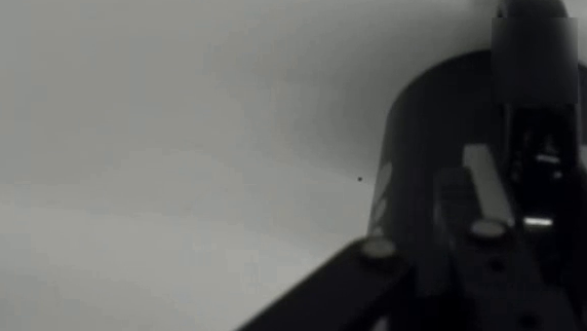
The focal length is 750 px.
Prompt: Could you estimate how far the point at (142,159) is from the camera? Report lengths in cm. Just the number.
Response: 29.6

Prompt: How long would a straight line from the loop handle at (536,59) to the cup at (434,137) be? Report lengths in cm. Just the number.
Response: 4.1

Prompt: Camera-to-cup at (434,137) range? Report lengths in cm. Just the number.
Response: 20.1

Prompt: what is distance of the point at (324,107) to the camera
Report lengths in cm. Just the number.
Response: 25.8

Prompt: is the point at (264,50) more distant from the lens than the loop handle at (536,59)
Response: yes

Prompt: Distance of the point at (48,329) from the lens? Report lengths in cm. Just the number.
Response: 40.7

